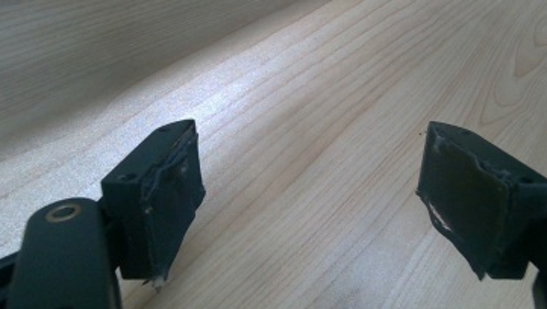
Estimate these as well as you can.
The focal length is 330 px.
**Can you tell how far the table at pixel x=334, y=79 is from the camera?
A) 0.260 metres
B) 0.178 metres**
B)

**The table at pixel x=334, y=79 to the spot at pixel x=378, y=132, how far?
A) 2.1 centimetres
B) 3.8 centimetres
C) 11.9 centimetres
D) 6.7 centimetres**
B)

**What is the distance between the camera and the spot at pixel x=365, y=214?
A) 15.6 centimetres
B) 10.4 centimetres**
A)

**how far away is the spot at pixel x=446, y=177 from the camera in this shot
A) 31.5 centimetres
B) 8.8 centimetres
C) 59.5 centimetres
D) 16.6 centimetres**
B)

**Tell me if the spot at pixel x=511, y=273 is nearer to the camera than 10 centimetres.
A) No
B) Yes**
B)

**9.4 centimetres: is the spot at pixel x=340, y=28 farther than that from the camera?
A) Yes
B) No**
A)

